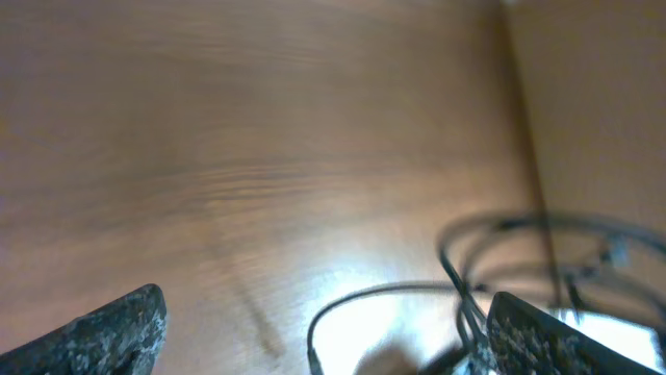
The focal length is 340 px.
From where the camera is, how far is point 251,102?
40.8 cm

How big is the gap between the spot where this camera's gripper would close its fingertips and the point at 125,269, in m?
0.291

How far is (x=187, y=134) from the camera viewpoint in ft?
1.177

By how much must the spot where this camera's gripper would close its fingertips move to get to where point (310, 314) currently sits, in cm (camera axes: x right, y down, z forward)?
(-2.8, 12.4, 32.8)

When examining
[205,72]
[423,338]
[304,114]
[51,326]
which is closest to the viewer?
[51,326]

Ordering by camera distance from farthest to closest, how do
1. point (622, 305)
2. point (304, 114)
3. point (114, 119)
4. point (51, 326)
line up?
point (622, 305) → point (304, 114) → point (114, 119) → point (51, 326)

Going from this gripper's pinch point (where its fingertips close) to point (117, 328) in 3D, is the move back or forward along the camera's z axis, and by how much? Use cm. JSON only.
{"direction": "back", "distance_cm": 2.3}

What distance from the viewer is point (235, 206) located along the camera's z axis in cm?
38.1

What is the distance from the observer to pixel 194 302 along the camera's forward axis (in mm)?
343

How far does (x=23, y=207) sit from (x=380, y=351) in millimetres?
442

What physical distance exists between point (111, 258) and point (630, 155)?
0.981 m

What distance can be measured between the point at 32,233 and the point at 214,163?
0.165 metres

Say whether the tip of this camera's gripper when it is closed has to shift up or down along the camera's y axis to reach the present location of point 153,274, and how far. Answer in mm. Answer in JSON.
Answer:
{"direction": "down", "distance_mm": 50}

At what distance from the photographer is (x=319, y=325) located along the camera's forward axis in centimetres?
42.9

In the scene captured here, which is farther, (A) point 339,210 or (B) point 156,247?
(A) point 339,210

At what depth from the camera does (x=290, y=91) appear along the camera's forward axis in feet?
1.457

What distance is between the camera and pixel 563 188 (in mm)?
852

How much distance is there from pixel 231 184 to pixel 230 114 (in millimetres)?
83

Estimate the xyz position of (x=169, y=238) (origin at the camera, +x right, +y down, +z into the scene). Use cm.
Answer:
(-16.4, 5.0, 33.6)

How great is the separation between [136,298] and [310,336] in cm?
37.3

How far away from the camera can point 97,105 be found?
31.2 cm

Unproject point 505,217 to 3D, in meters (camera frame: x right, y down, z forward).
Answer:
(0.380, 0.064, 0.746)

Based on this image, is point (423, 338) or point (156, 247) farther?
point (423, 338)

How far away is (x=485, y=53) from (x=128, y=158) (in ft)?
2.526

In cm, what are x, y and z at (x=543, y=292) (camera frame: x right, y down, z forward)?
(51.5, 25.5, 82.2)

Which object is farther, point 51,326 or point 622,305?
point 622,305

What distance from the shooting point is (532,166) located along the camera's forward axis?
862 mm
